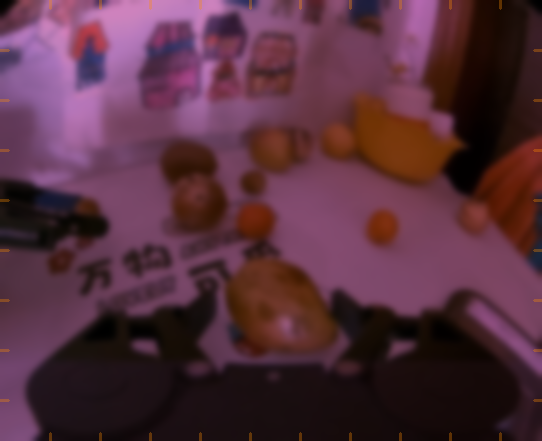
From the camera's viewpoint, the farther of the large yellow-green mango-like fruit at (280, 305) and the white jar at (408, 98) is the white jar.
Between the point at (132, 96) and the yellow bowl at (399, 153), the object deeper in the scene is the yellow bowl at (399, 153).
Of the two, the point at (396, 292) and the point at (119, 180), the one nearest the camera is the point at (396, 292).
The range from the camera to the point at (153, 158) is 300 mm.
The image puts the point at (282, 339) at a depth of 114 mm.
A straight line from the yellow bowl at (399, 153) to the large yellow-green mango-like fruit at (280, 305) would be 318 mm long.
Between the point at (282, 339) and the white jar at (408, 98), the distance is 375 mm.
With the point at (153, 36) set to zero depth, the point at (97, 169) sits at 66 mm.
